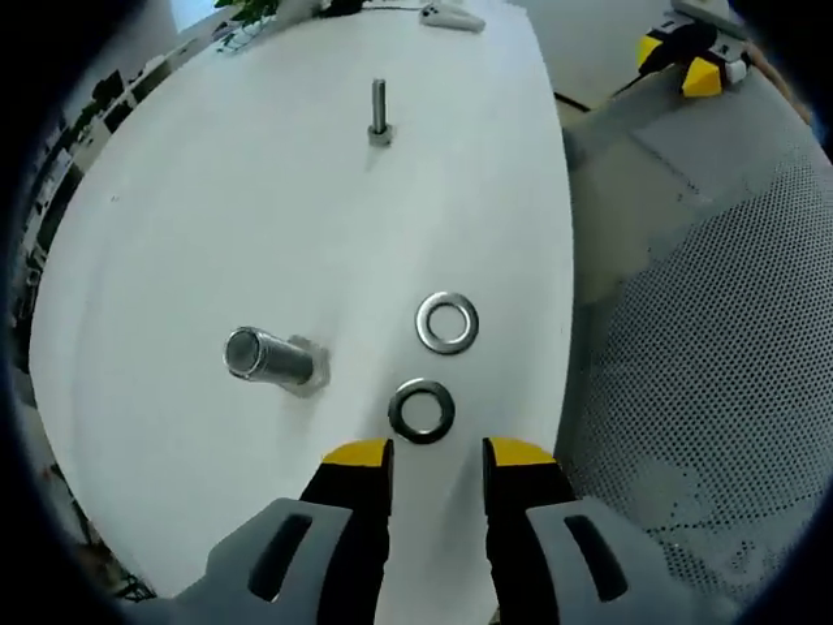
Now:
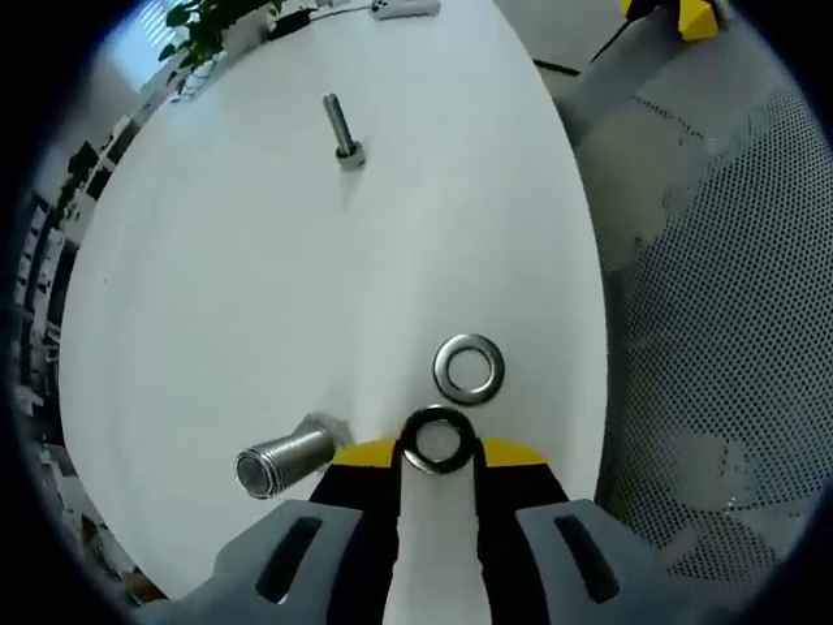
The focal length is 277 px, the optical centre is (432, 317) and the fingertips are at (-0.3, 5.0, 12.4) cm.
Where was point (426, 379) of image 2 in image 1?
[408, 324]
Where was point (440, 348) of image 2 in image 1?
[424, 300]
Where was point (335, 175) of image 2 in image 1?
[362, 147]
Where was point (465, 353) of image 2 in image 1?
[445, 308]
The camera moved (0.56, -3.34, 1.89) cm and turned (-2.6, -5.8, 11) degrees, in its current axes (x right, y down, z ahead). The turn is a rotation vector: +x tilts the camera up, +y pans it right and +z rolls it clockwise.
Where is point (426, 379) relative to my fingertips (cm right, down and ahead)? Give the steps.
In image 1: (408, 324)
Lens distortion: small
Corrected for the turn = (408, 324) rotated by (2.6, 5.8, -11) degrees = (437, 313)
Disparity in y = 313 - 379 = -66 px
Pixels from centre = 313 - 317 = -4 px
Depth = (focal length * move down - pixels from centre * move ahead) / disparity = (277 * (-3.34) - (-4) * 1.89) / (-66) = (-925.18 - (-7.56)) / (-66) = -917.62 / (-66) = 13.9 cm
Right of the camera = (x - centre x) * depth / focal length = (426 - 432) * 13.9 / 277 = -0.3 cm
Down from the camera = (y - centre y) * depth / focal length = (379 - 317) * 13.9 / 277 = 3.1 cm
Offset = (right, down, depth) - fingertips = (-0.3, 3.1, 13.9) - (-0.3, 5.0, 12.4) = (0.0, -1.9, 1.5) cm
Would the fingertips close on that exact spot? no
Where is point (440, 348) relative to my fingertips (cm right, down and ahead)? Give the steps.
In image 1: (424, 300)
Lens distortion: small
Corrected for the turn = (424, 300) rotated by (2.6, 5.8, -11) degrees = (448, 287)
Disparity in y = 287 - 348 = -61 px
Pixels from centre = 287 - 317 = -30 px
Depth = (focal length * move down - pixels from centre * move ahead) / disparity = (277 * (-3.34) - (-30) * 1.89) / (-61) = (-925.18 - (-56.7)) / (-61) = -868.48 / (-61) = 14.2 cm
Right of the camera = (x - centre x) * depth / focal length = (440 - 432) * 14.2 / 277 = 0.4 cm
Down from the camera = (y - centre y) * depth / focal length = (348 - 317) * 14.2 / 277 = 1.6 cm
Offset = (right, down, depth) - fingertips = (0.4, 1.6, 14.2) - (-0.3, 5.0, 12.4) = (0.7, -3.4, 1.8) cm
Would the fingertips close on that exact spot? no
